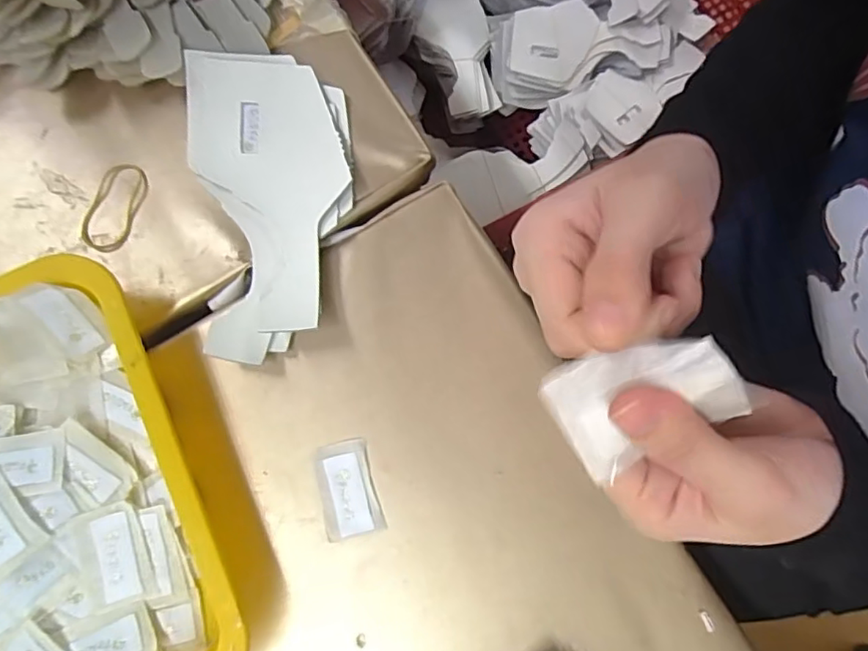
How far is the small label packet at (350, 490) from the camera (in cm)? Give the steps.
Endpoints: (335, 444), (359, 535)
Actual size ≈ 5.6 cm
Size in pixels = sqrt((359 - 335)^2 + (535 - 444)^2) = 94 px
Focal length ≈ 580 px
Depth = focal length * actual size / size in pixels = 580 * 5.6 / 94 = 34.6 cm
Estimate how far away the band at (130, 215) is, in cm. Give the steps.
Endpoints: (136, 165), (95, 250)
Actual size ≈ 6.1 cm
Size in pixels = sqrt((136 - 95)^2 + (250 - 165)^2) = 94 px
Depth = focal length * actual size / size in pixels = 580 * 6.1 / 94 = 37.6 cm
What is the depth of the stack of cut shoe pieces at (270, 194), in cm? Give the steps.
Endpoints: (246, 53), (258, 365)
Actual size ≈ 19.7 cm
Size in pixels = sqrt((258 - 246)^2 + (365 - 53)^2) = 312 px
Depth = focal length * actual size / size in pixels = 580 * 19.7 / 312 = 36.6 cm
